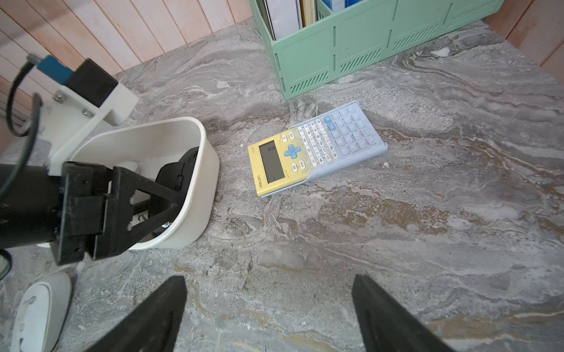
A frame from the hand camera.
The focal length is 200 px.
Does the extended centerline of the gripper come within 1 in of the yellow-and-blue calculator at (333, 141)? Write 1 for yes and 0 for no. 0
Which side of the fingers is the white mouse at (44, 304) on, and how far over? 0.291 m to the left
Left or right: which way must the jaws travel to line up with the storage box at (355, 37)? right
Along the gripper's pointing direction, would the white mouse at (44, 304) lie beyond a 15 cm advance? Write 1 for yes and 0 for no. 0
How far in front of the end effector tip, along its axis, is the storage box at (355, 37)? 0.262 m
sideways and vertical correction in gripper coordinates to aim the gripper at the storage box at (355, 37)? 0.116 m to the right; 0.124 m up
